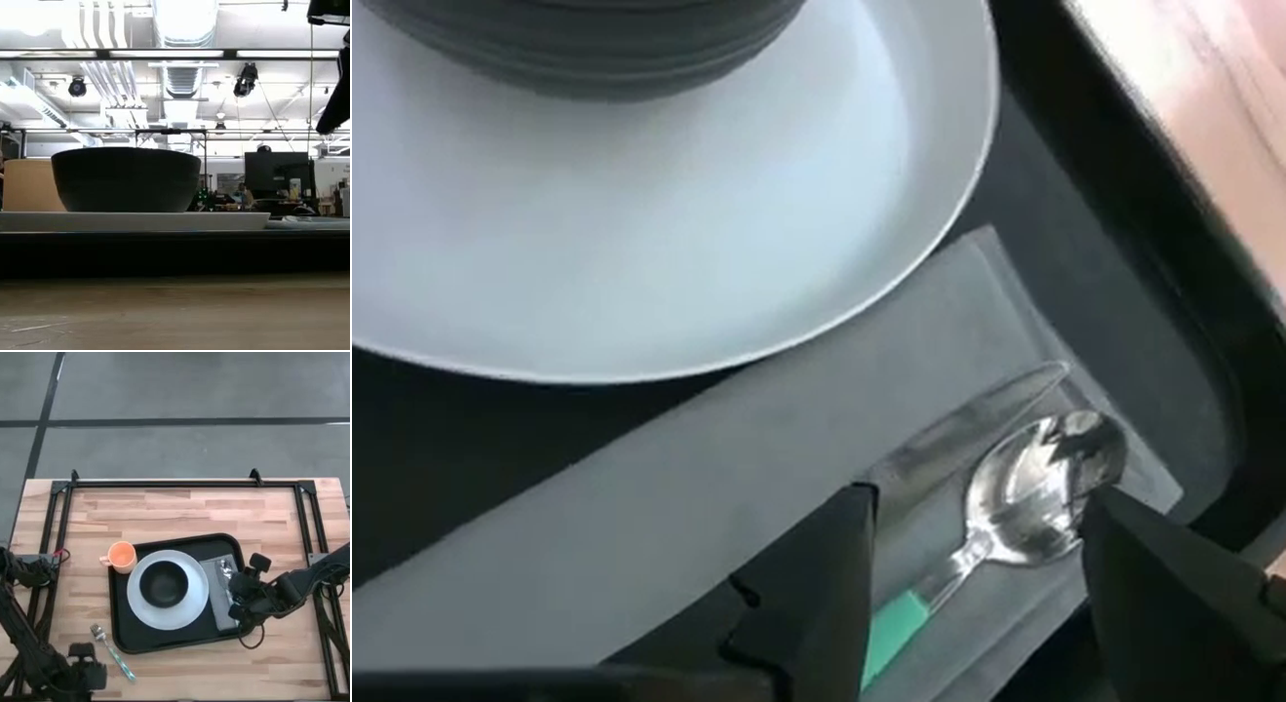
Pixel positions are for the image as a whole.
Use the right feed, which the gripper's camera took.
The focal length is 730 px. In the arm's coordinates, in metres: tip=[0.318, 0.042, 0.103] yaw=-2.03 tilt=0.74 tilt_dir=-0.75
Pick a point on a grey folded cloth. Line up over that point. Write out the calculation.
Grey folded cloth: at (618, 559)
Going straight down, the gripper lands at: (863, 588)
Offset right in the picture ≈ -0.067 m
Offset up in the picture ≈ 0.004 m
Picture right, in the arm's axes = (cos(yaw), sin(yaw)) = (cos(-2.03), sin(-2.03)) = (-0.443, -0.896)
Picture up, in the arm's axes = (-sin(yaw), cos(yaw)) = (0.896, -0.443)
Move = offset right × picture right + offset up × picture up = -0.067 × (-0.443, -0.896) + 0.004 × (0.896, -0.443) = (0.033, 0.058) m
Target = tip + move = (0.318, 0.042) + (0.033, 0.058) = (0.351, 0.100) m
Length of the move = √(0.033² + 0.058²) = 0.067 m
Already lined up (within 0.02 m)? 0.067 ≥ 0.02, so no
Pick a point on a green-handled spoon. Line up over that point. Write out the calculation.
Green-handled spoon: at (1032, 487)
Going straight down, the gripper lands at: (863, 588)
Offset right in the picture ≈ 0.053 m
Offset up in the picture ≈ 0.032 m
Picture right, in the arm's axes = (cos(yaw), sin(yaw)) = (cos(-2.03), sin(-2.03)) = (-0.443, -0.896)
Picture up, in the arm's axes = (-sin(yaw), cos(yaw)) = (0.896, -0.443)
Move = offset right × picture right + offset up × picture up = 0.053 × (-0.443, -0.896) + 0.032 × (0.896, -0.443) = (0.005, -0.062) m
Target = tip + move = (0.318, 0.042) + (0.005, -0.062) = (0.323, -0.020) m
Length of the move = √(0.005² + (-0.062)²) = 0.062 m
Already lined up (within 0.02 m)? 0.062 ≥ 0.02, so no
